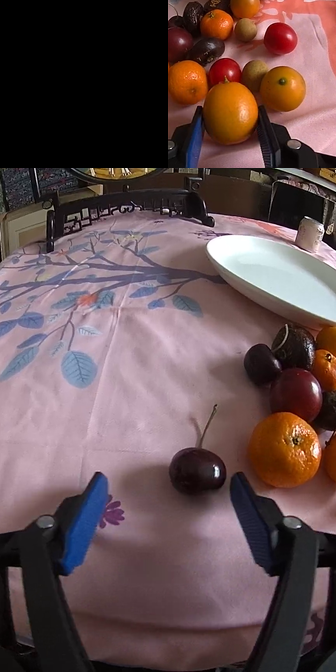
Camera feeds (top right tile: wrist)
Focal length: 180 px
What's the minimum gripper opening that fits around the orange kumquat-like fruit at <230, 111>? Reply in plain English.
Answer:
I'd estimate 3.4 centimetres.
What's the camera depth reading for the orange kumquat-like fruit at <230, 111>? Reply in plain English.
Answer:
About 10.0 centimetres.
